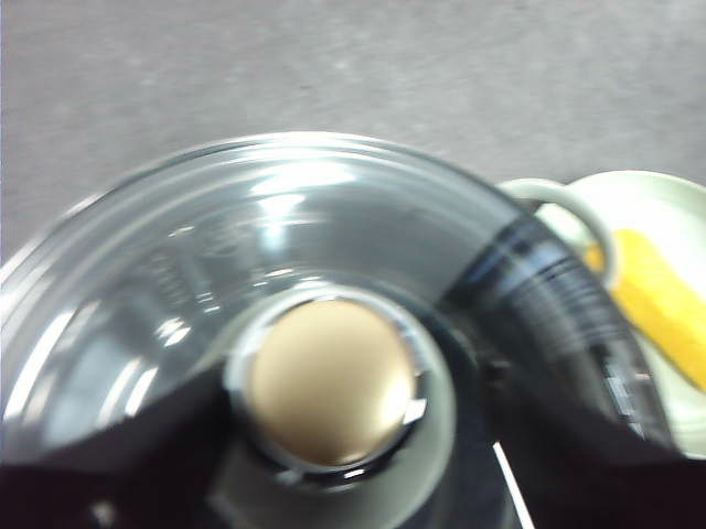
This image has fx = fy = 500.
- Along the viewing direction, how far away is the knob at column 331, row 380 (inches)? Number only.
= 4.6
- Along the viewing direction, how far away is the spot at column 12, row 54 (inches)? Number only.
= 16.1
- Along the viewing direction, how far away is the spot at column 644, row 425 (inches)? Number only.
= 6.9
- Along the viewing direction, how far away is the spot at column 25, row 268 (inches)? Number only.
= 7.1
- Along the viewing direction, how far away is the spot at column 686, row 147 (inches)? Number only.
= 16.8
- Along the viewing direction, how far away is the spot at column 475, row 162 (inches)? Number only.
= 15.8
